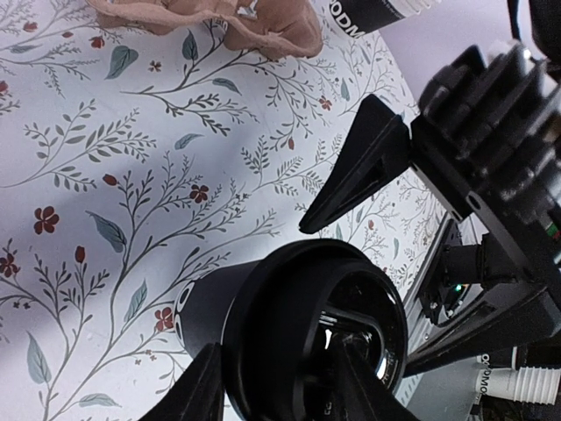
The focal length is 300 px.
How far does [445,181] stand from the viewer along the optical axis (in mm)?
150

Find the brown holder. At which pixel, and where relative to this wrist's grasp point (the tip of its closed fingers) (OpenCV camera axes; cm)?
(256, 37), offset (-1.7, -18.0, 10.8)

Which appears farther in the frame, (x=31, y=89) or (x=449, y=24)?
(x=449, y=24)

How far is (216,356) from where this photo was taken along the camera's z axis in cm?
8.5

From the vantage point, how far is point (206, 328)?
122 millimetres

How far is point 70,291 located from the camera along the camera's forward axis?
140mm

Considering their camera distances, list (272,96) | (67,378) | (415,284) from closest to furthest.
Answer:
1. (67,378)
2. (272,96)
3. (415,284)

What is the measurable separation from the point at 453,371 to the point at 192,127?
22.95 inches

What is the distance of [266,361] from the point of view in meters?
0.083

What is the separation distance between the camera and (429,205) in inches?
17.04

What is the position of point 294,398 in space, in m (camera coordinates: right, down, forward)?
(0.005, 0.056, 0.075)

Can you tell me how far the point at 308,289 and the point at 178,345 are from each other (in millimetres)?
129

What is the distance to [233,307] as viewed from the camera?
0.303ft

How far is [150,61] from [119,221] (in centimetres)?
12.0

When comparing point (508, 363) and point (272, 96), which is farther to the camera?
point (508, 363)

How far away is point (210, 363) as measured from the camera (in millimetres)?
79

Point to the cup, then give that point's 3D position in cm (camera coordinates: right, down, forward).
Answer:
(264, 317), at (-0.4, 3.6, 9.2)

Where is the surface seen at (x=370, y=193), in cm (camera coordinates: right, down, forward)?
(5.4, -0.8, 17.1)

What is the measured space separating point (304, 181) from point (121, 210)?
0.158 m
